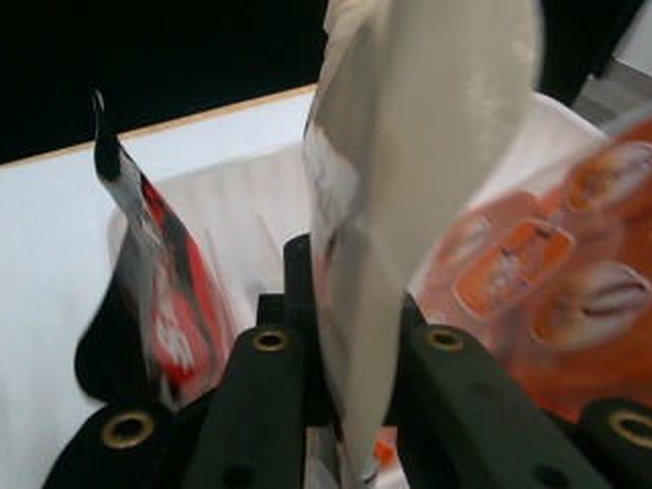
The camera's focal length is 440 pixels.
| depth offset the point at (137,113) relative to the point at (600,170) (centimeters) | 85.6 |
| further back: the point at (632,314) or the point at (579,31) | point at (579,31) |
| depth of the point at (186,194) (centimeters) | 20.9 |
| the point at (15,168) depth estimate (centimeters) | 34.7 |
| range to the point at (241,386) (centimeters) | 6.3 |
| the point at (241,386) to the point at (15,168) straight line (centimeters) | 38.5 |
